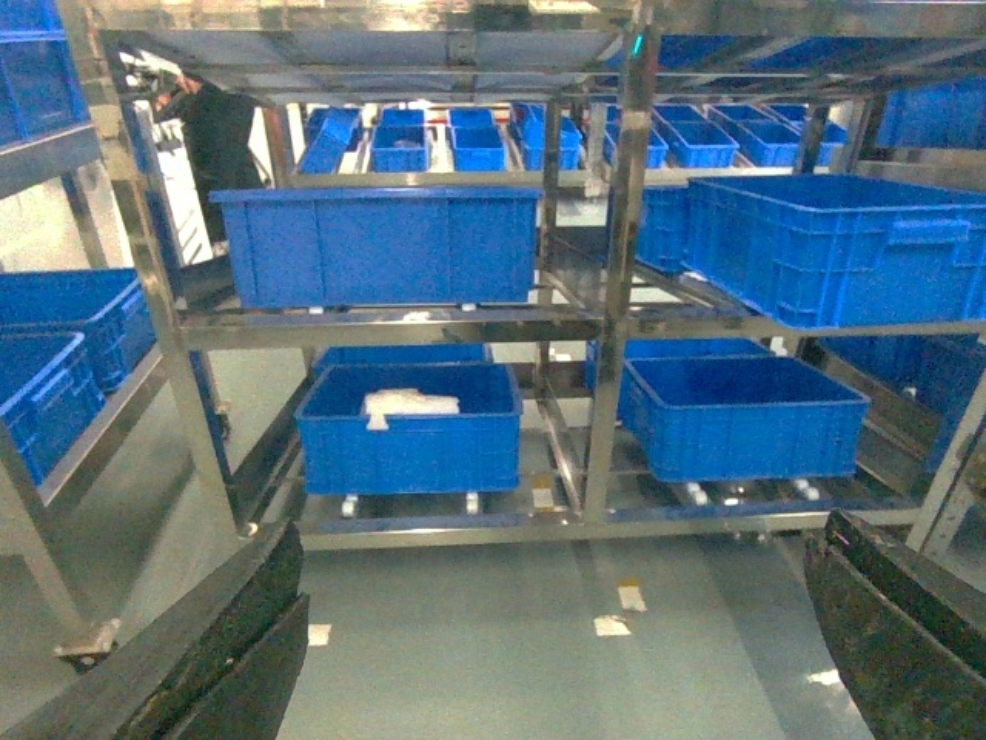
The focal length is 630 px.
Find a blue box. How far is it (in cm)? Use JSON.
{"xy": [459, 454], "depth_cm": 119.3}
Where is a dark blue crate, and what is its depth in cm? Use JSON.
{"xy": [710, 417], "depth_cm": 120.7}
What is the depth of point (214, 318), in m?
0.933
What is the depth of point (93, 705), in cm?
6.3
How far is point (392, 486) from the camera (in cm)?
121.8
